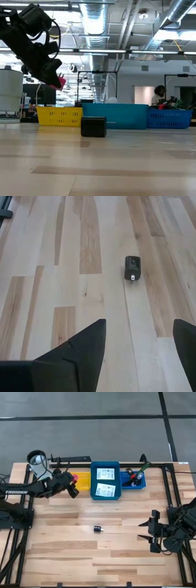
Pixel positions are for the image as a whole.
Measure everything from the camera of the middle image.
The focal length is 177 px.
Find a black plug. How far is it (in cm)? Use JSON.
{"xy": [133, 268], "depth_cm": 34.6}
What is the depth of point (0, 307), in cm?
31.0
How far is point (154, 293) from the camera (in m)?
0.359
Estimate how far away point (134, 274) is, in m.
0.352
